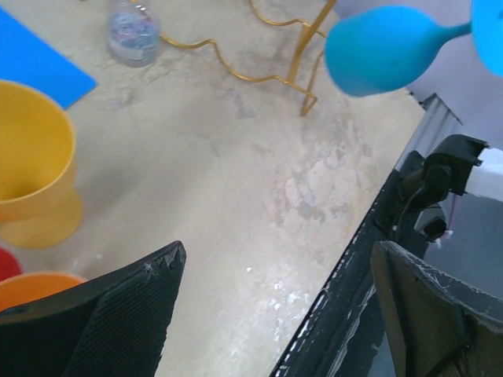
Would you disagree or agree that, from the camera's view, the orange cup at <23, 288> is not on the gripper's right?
Agree
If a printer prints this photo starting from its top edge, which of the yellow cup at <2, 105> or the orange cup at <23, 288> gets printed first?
The yellow cup
